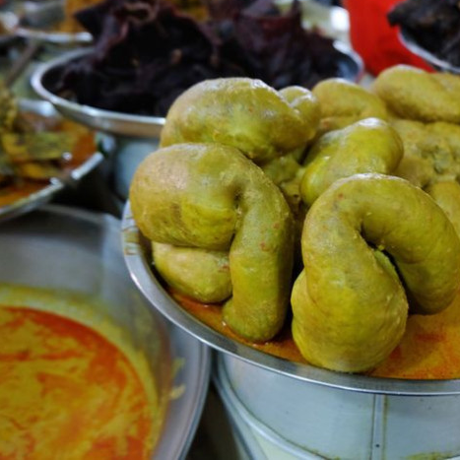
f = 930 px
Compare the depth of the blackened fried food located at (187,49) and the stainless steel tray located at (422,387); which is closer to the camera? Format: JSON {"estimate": "stainless steel tray"}
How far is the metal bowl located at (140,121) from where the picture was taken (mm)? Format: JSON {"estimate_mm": 916}
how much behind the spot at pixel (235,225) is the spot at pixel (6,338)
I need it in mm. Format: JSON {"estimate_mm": 198}
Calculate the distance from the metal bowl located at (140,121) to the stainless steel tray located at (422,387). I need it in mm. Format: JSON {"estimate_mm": 449}
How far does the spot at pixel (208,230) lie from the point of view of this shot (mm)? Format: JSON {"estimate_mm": 641}
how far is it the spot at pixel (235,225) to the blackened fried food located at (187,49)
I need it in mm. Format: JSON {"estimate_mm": 458}
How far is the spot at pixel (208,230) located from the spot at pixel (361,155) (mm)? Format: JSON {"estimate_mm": 119}
